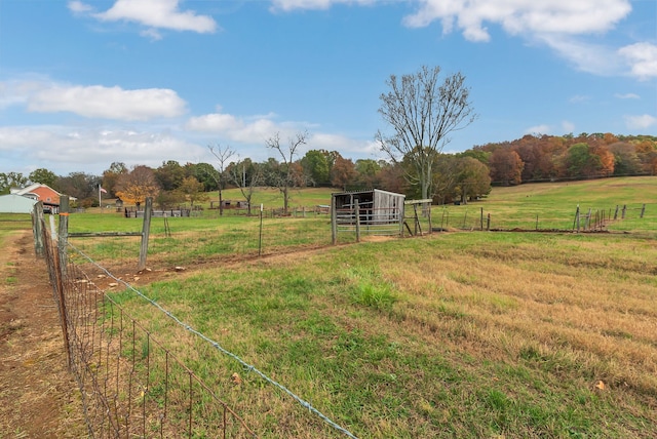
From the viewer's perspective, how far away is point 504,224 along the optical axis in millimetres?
25188

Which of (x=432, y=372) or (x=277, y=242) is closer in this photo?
(x=432, y=372)

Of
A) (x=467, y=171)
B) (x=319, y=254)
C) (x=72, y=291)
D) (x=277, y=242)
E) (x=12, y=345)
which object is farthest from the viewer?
(x=467, y=171)

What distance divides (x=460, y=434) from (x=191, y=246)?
12986mm

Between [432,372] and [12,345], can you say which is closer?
[432,372]

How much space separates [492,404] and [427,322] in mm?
1840

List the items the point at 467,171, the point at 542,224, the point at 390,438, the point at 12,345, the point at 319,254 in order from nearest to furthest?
the point at 390,438 < the point at 12,345 < the point at 319,254 < the point at 542,224 < the point at 467,171

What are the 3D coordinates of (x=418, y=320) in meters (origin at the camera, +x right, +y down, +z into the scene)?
(1.30, 1.47, 5.11)

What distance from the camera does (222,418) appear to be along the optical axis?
3.14 metres

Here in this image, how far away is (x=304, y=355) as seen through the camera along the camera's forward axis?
4.14m

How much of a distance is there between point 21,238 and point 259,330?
1986 centimetres

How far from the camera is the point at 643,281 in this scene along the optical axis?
308 inches

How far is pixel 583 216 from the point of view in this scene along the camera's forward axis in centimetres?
2248

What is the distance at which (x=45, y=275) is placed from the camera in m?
8.93

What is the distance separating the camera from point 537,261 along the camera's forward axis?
10000 mm

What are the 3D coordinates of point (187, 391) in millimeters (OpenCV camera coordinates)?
(-1415, 1724, 3529)

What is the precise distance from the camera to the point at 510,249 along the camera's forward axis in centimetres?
1143

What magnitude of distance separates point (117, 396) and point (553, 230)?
20.9m

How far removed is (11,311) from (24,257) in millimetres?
7270

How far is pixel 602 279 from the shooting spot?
8.01 metres

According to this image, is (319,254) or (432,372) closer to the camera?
(432,372)

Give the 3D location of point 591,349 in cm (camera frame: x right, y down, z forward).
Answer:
(308, 152, 412)

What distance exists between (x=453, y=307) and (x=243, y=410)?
3647 millimetres
